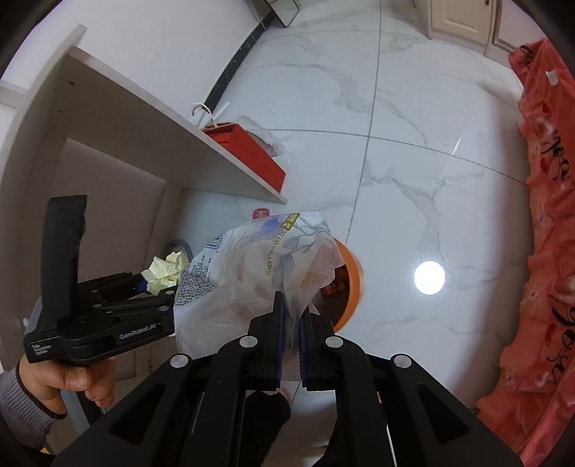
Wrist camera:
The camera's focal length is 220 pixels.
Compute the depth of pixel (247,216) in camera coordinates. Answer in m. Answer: 0.770m
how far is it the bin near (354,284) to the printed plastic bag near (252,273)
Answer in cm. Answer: 27.3cm
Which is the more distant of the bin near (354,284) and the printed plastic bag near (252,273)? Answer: The bin
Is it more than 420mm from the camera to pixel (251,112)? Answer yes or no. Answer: Yes
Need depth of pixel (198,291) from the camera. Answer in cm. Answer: 13.0cm
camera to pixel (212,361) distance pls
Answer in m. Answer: 0.067m
